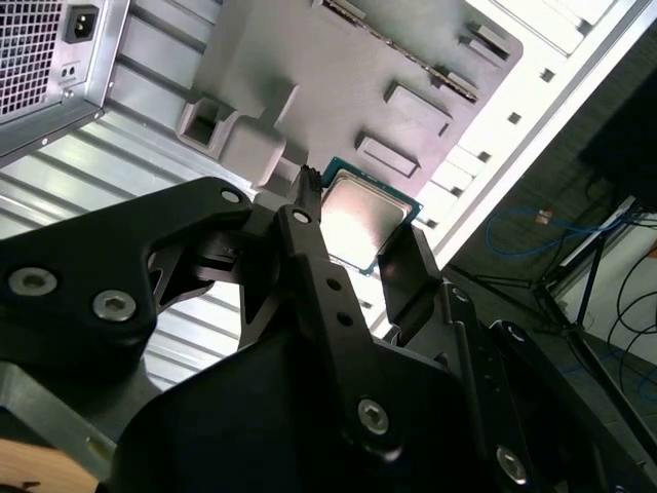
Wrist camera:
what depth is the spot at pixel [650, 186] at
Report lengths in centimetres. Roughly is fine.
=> About 103 cm
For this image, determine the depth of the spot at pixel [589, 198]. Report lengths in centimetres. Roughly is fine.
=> About 130 cm
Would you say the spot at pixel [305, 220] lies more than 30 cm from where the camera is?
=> Nope
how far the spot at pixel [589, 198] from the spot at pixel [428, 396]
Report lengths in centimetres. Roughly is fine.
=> About 148 cm
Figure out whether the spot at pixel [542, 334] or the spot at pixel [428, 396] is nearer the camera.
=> The spot at pixel [428, 396]
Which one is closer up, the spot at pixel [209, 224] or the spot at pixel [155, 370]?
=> The spot at pixel [209, 224]
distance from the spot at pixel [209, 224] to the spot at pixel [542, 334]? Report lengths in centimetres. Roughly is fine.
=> About 174 cm
